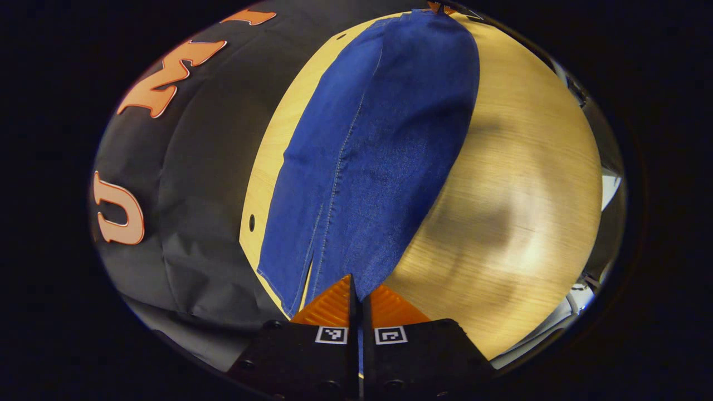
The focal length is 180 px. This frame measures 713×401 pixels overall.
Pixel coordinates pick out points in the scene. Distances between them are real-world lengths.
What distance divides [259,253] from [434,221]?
1.572ft

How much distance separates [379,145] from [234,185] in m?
0.61

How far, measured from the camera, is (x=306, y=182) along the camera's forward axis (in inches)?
11.75

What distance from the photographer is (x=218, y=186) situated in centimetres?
50.8

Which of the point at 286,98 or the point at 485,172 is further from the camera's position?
the point at 286,98

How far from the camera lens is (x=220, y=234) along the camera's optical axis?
554 mm

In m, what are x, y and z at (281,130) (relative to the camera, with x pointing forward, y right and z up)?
(0.488, -0.237, 0.264)

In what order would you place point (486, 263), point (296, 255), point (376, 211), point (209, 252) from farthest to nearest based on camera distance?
point (209, 252) → point (296, 255) → point (376, 211) → point (486, 263)

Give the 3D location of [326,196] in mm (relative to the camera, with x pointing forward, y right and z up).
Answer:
(248, -41, 12)

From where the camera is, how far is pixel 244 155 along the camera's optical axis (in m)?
0.56

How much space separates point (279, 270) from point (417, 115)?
1.300 ft

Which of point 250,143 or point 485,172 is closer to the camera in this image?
point 485,172

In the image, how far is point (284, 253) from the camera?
1.076 feet

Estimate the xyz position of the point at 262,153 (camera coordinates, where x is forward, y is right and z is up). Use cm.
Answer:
(56.0, -33.9, 20.5)

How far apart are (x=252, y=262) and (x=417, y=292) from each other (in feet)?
1.77

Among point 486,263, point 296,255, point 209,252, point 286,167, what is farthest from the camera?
point 209,252

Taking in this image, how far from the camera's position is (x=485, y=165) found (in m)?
0.12

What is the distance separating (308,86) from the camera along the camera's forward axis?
0.44 metres

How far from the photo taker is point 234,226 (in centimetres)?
60.4

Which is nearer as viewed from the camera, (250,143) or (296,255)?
(296,255)

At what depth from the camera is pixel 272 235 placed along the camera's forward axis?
374 mm

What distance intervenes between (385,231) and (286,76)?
2.691 ft
